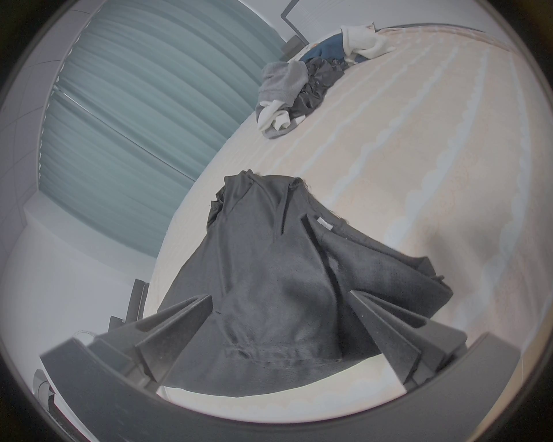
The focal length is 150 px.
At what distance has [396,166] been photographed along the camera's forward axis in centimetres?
11.5

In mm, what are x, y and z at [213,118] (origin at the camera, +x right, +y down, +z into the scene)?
(-594, -973, 1186)

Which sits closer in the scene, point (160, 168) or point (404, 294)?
point (404, 294)

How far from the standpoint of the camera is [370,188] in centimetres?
12.9

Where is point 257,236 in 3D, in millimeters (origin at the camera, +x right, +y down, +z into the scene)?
(-27, 21, 209)

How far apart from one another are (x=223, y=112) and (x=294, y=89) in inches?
51.34

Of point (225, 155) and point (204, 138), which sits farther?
point (204, 138)

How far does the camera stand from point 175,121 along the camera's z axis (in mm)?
1081

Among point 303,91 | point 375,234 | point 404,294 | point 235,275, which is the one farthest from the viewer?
point 303,91

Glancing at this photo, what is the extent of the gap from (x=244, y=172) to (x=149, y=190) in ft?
5.932

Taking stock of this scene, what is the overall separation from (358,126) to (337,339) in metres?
0.246

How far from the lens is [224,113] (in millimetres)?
1181

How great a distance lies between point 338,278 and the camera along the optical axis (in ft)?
0.354

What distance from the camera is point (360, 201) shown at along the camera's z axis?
0.430ft

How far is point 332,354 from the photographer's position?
0.254 ft

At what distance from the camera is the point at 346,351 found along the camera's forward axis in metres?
0.074

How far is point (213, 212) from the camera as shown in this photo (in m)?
0.354

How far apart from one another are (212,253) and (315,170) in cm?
23.9

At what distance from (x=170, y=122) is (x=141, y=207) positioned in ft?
3.716

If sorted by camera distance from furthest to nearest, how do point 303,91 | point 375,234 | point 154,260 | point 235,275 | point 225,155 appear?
point 154,260, point 225,155, point 303,91, point 235,275, point 375,234

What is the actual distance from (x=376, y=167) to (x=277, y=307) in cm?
17.2

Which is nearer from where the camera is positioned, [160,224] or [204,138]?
[204,138]

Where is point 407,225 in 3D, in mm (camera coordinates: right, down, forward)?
(101, 3, 92)
